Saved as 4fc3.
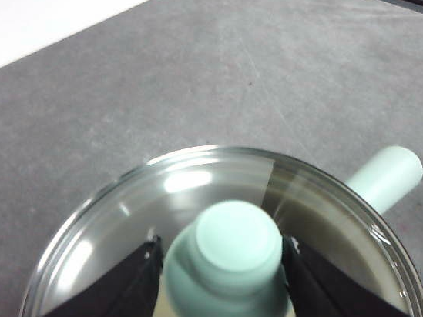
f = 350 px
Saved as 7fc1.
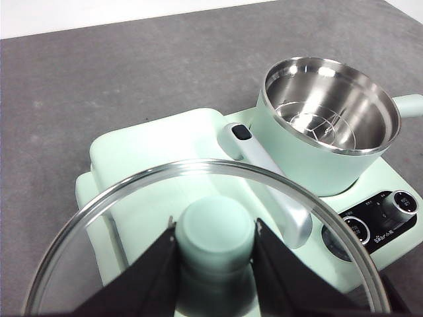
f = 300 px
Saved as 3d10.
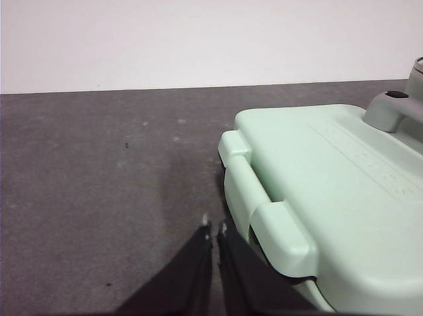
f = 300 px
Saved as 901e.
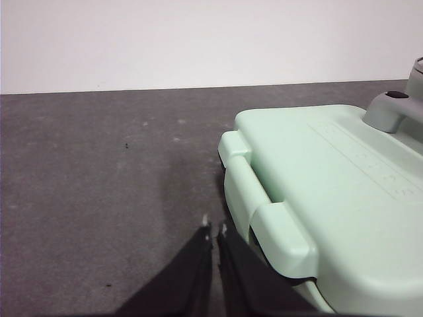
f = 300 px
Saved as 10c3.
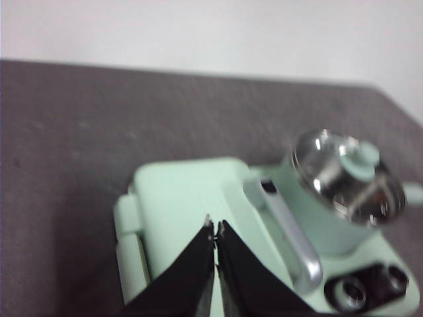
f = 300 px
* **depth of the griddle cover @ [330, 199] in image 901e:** 8.2 in
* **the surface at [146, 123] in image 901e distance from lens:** 20.6 in
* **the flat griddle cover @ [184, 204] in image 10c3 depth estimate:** 13.9 in
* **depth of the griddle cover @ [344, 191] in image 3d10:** 8.5 in
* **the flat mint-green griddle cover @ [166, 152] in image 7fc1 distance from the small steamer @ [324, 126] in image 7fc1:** 8.5 in
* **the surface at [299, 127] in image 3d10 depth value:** 12.3 in
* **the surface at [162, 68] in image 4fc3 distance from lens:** 19.5 in
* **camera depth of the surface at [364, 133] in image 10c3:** 30.6 in
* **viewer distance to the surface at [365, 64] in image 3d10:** 31.1 in
